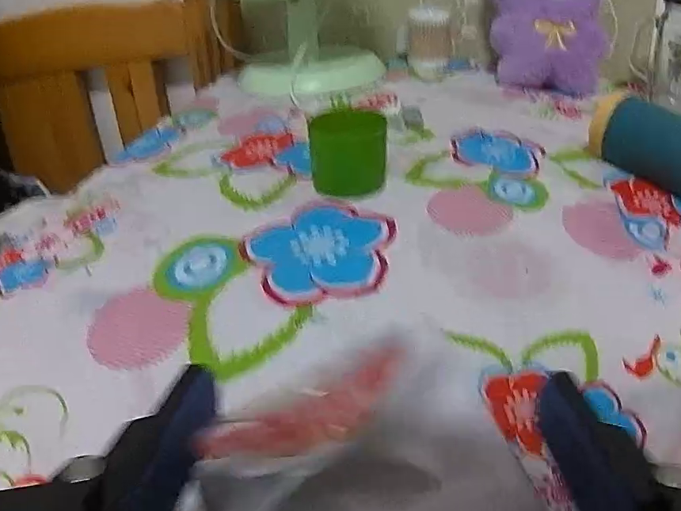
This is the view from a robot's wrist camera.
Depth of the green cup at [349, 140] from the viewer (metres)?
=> 0.286
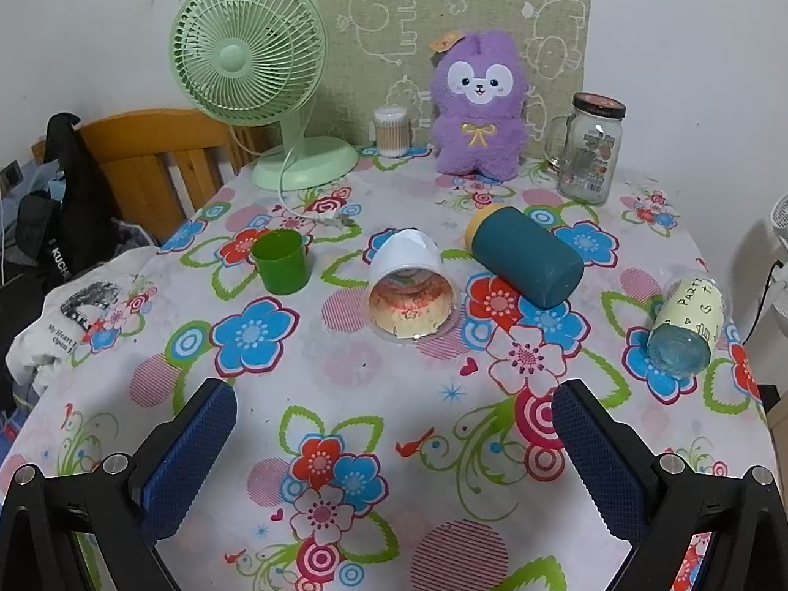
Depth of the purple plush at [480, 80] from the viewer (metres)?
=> 0.454
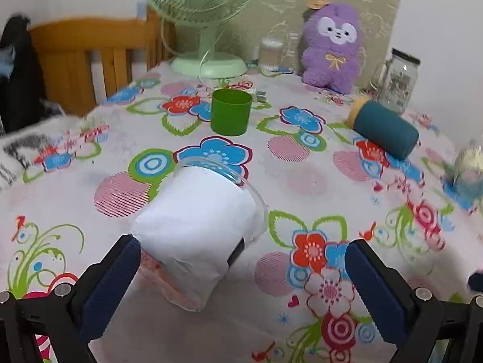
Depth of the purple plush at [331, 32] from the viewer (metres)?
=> 0.458
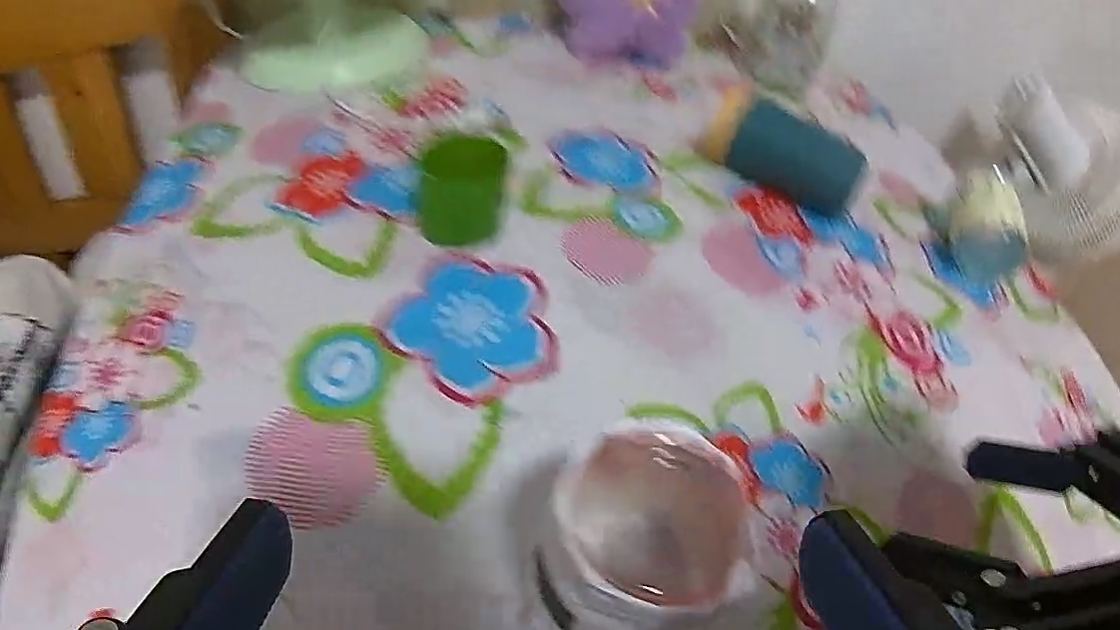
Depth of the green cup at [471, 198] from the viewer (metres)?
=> 0.308
